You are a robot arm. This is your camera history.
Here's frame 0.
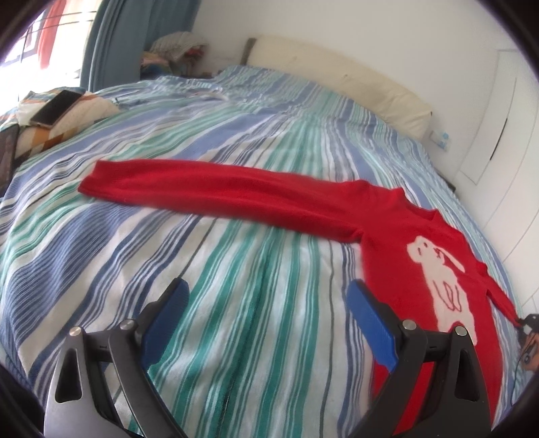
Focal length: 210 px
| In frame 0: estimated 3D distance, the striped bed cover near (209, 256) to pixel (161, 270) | 3.9 centimetres |
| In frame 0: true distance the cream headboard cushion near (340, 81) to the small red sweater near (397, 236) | 151.3 centimetres |
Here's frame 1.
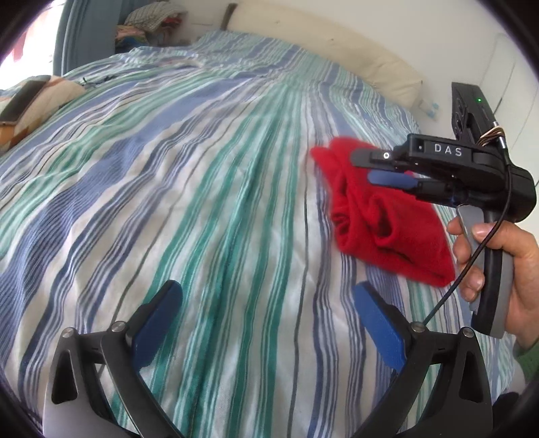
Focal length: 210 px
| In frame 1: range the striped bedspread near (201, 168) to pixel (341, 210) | 14.8 centimetres |
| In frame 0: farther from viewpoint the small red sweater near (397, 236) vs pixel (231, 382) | the small red sweater near (397, 236) |
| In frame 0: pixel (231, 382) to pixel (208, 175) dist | 20.2 centimetres |
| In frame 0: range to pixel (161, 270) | 13.2 centimetres |
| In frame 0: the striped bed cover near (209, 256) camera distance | 15.6 centimetres |
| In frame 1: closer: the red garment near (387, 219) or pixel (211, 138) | the red garment near (387, 219) |
